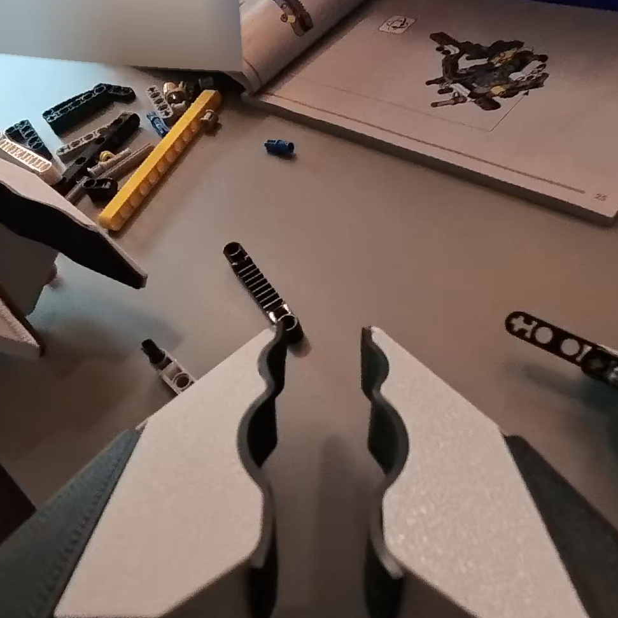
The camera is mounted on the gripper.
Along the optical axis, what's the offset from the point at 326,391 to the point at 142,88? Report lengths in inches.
6.4 inches

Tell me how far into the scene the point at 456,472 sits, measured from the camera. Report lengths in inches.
3.2 inches

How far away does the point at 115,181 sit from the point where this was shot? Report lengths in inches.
10.7 inches

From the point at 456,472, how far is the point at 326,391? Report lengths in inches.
3.7 inches

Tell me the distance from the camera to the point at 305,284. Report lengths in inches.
8.1 inches

